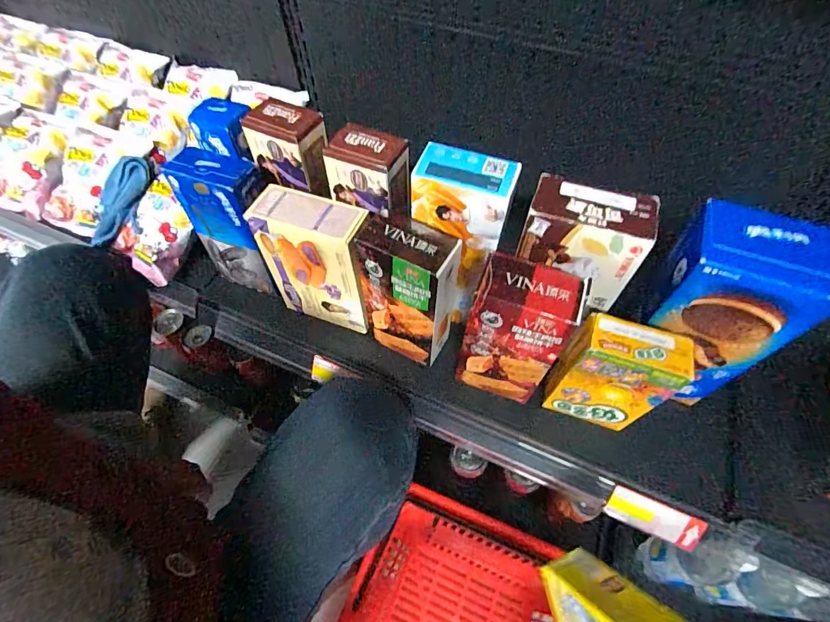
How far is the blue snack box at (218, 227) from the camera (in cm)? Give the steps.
Endpoints: (195, 147), (277, 294)
Real size ~ 21.4 cm
Size in pixels = sqrt((277 - 195)**2 + (294 - 147)**2) = 168 px
Focal length ~ 410 px
Depth = focal length * real size / size in pixels = 410 * 21.4 / 168 = 52.2 cm
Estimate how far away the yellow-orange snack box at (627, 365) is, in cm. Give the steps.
Endpoints: (565, 347), (690, 383)
Real size ~ 13.9 cm
Size in pixels = sqrt((690 - 565)**2 + (383 - 347)**2) = 130 px
Depth = focal length * real size / size in pixels = 410 * 13.9 / 130 = 43.8 cm
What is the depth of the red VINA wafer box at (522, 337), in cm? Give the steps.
Endpoints: (543, 265), (497, 394)
Real size ~ 14.5 cm
Size in pixels = sqrt((543 - 497)**2 + (394 - 265)**2) = 137 px
Depth = focal length * real size / size in pixels = 410 * 14.5 / 137 = 43.4 cm
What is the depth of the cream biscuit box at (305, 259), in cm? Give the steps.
Endpoints: (269, 185), (365, 333)
Real size ~ 21.4 cm
Size in pixels = sqrt((365 - 269)**2 + (333 - 185)**2) = 176 px
Depth = focal length * real size / size in pixels = 410 * 21.4 / 176 = 49.9 cm
